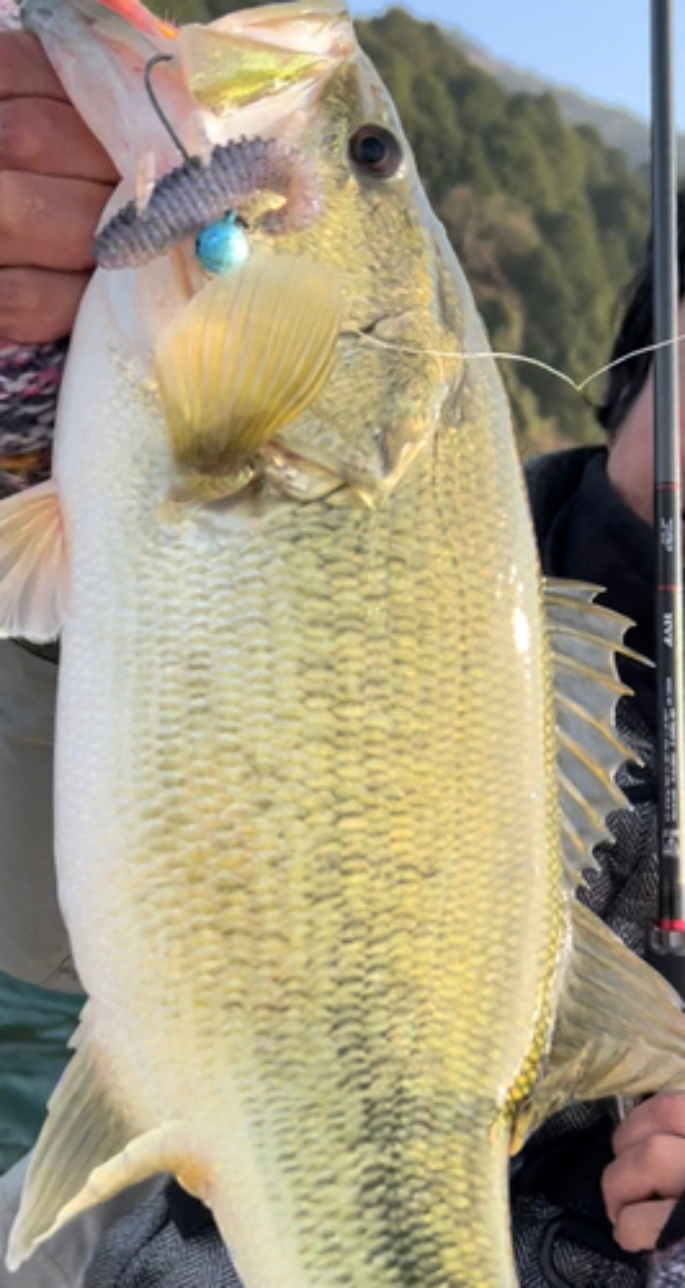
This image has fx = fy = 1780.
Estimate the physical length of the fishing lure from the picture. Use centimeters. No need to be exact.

6 centimeters

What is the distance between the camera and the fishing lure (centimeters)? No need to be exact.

50 centimeters

